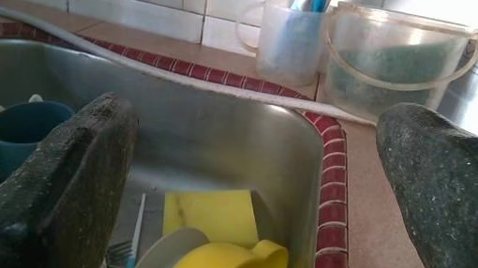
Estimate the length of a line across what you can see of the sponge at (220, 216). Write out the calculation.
Real size ~ 9.5 cm
Edges: (164, 212), (255, 219)
Apparent size = sqrt((255 - 164)**2 + (219 - 212)**2) = 91 px
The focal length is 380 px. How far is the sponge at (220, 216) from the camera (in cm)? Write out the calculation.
Depth = focal length * real size / apparent size = 380 * 9.5 / 91 = 39.7 cm
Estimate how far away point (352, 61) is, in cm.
32.2
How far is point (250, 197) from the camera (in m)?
0.41
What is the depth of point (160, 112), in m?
0.42
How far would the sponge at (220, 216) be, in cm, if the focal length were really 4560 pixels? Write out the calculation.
Depth = focal length * real size / apparent size = 4560 * 9.5 / 91 = 476.0 cm
